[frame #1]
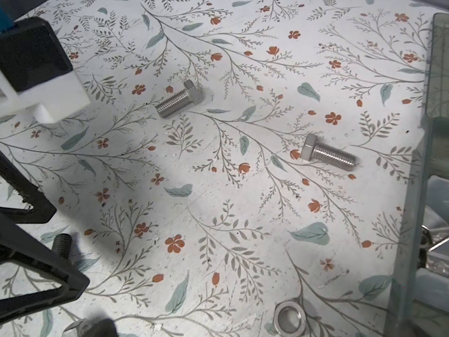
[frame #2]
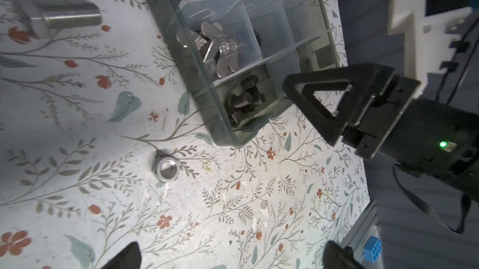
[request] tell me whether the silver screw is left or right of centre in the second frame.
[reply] left
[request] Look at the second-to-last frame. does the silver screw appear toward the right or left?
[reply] right
